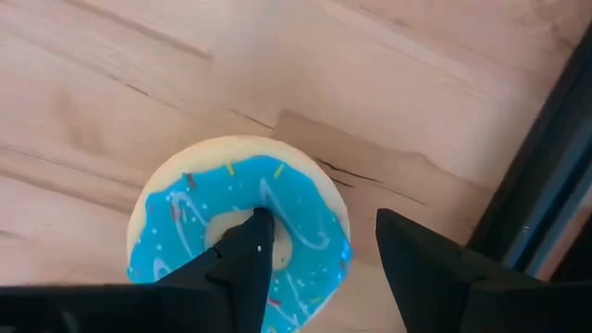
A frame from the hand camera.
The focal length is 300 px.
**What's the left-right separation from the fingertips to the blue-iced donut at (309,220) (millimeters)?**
Left: 6mm

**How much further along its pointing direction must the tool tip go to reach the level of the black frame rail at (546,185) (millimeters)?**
18mm

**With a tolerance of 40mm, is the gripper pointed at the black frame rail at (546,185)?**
No

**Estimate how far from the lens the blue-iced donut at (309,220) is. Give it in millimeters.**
102mm

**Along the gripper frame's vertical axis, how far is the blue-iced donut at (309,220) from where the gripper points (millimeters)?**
Up: 4mm

